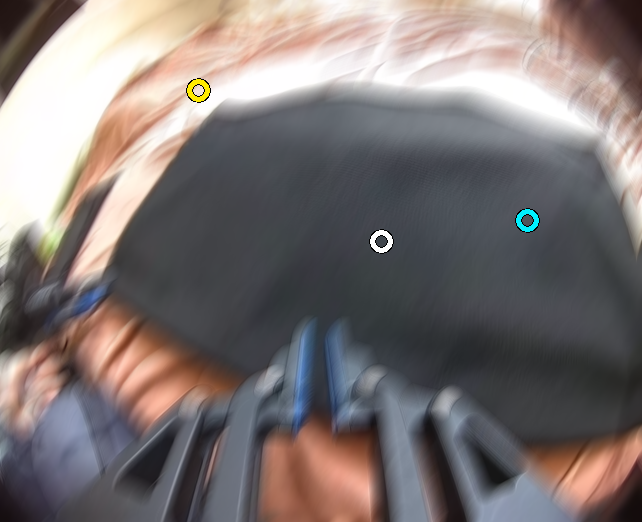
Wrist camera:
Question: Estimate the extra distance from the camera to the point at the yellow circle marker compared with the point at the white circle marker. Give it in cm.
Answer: 34.8 centimeters

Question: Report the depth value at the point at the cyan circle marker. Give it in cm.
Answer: 11.9 centimeters

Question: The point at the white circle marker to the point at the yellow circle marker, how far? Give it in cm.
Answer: 67.7 centimeters

